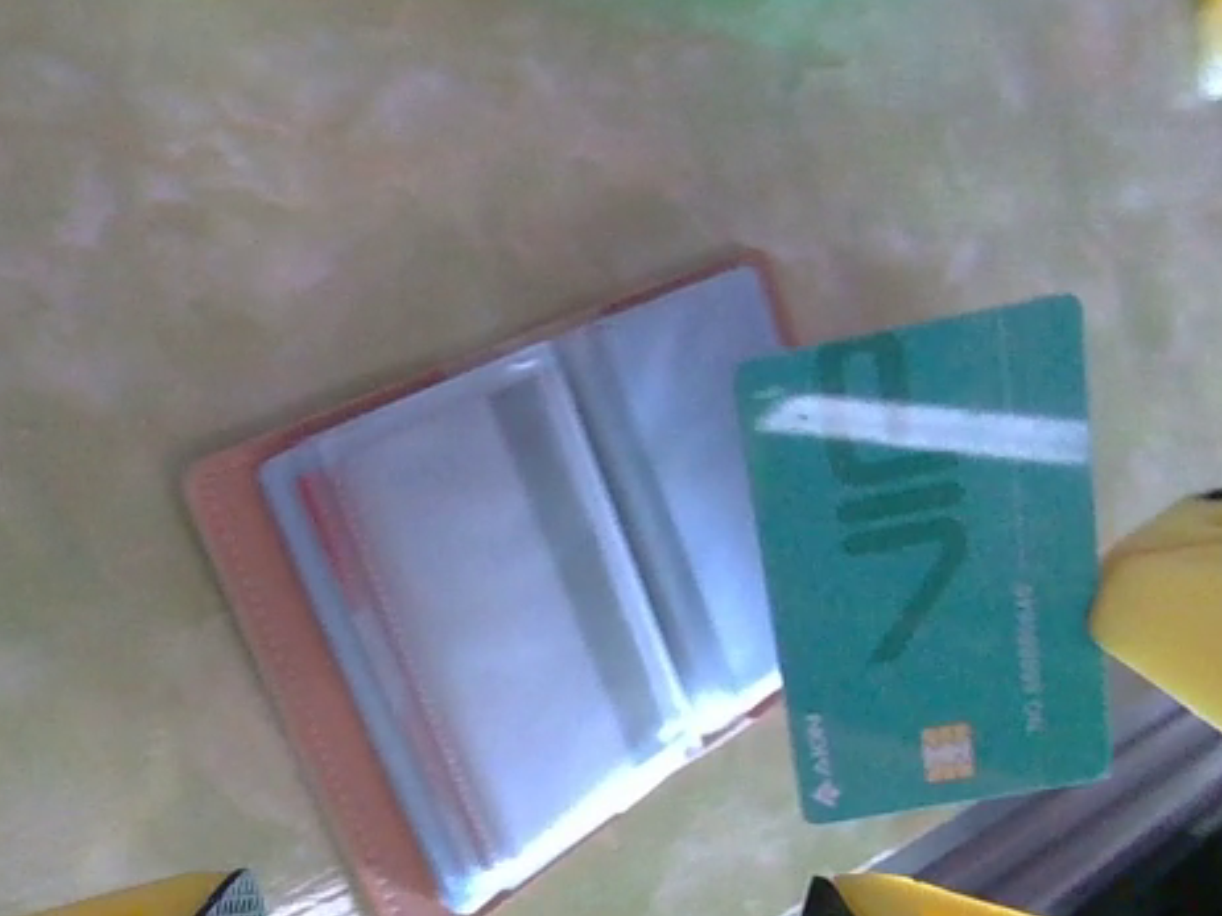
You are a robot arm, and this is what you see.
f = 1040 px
Operator: Considering the gripper fingers open to 1.6 inches, is the teal-green credit card too wide to fit between them? Yes or no?
Robot: Yes.
Operator: The teal-green credit card stays where it is. Does the card holder seen at column 471, row 632 need to be moved left or right to reach it?
Robot: Right.
